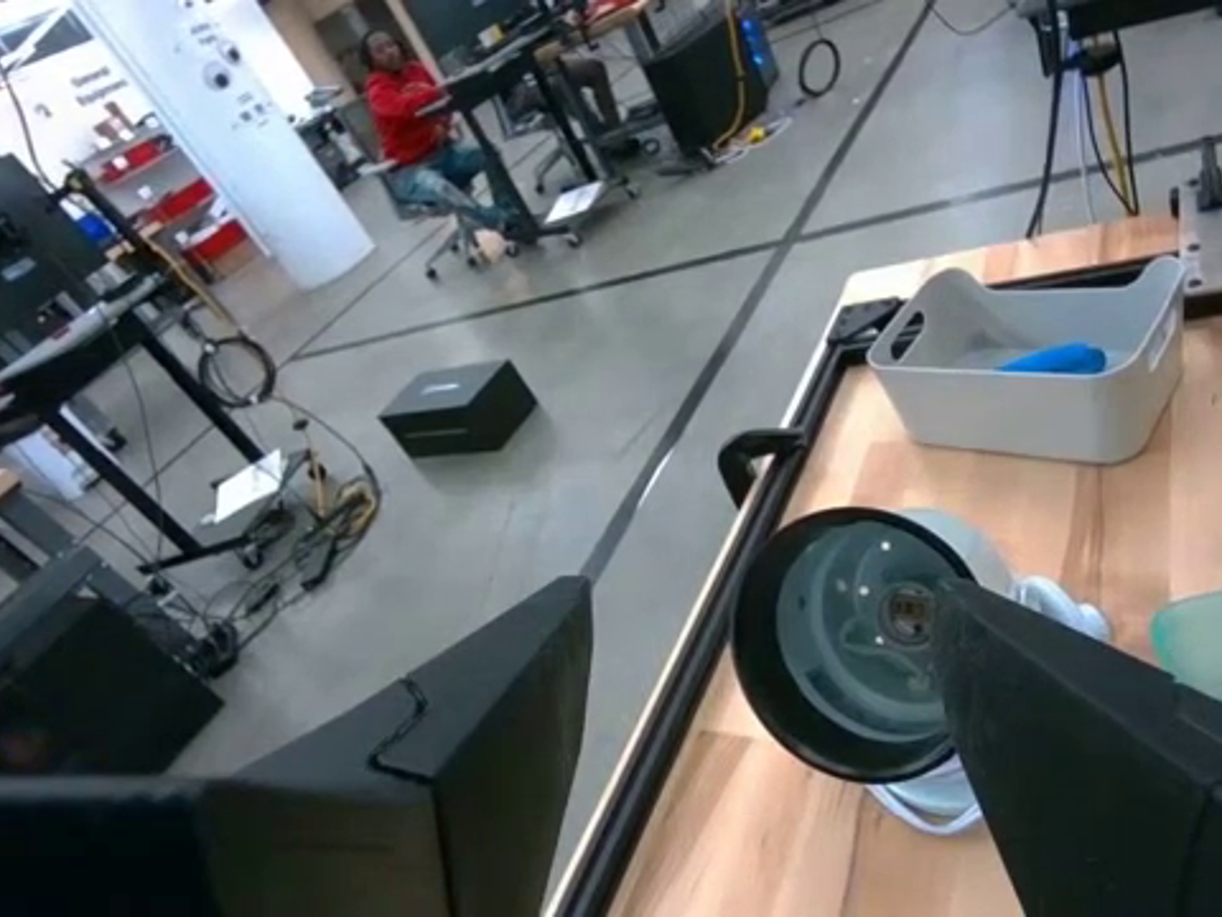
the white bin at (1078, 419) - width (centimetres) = 21.0
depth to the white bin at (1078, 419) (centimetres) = 53.3
